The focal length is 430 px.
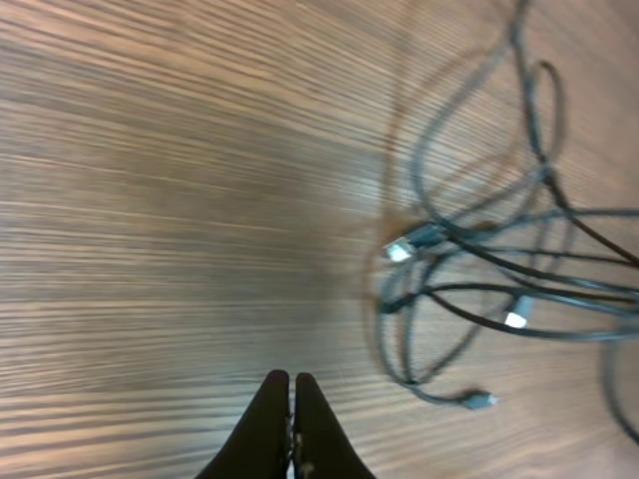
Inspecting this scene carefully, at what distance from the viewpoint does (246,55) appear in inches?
6.75

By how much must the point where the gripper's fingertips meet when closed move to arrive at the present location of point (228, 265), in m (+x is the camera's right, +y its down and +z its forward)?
(-0.034, -0.023, 0.092)

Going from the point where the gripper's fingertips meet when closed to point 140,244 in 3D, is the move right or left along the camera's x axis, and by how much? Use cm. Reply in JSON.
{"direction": "left", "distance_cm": 6.3}

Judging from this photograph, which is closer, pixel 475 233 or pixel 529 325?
pixel 475 233

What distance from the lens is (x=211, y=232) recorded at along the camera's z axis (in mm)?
178

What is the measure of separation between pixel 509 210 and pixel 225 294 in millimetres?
215

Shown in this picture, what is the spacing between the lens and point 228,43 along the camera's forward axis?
16.6cm

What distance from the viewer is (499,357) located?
34.6 cm

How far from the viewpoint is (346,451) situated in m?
0.061

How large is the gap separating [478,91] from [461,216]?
0.247ft

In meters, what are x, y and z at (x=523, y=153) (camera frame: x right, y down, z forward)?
(0.140, -0.059, 0.303)

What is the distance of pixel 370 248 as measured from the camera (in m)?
0.236

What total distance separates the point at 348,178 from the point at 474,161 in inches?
3.97

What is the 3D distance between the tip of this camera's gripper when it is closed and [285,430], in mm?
20

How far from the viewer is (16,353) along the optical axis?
0.144 meters

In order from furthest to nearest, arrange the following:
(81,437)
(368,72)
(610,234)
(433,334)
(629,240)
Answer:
(629,240)
(610,234)
(433,334)
(368,72)
(81,437)

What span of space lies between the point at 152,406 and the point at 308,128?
13.9 centimetres

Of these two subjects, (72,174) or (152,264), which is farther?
(152,264)

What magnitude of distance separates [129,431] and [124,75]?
0.465ft

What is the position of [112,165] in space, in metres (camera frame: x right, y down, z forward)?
(-0.074, -0.026, 0.150)

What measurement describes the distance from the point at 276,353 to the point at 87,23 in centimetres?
15.8

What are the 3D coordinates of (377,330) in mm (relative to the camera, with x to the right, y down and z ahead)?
(33, 53, 253)

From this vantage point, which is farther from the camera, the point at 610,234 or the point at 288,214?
the point at 610,234

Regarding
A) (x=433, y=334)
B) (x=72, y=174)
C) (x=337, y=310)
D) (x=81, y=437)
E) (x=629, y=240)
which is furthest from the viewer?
(x=629, y=240)

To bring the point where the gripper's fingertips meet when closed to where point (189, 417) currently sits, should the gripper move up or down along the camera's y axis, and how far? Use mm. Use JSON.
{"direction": "down", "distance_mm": 46}

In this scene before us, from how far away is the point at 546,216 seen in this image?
1.116ft

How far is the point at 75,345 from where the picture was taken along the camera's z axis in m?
0.155
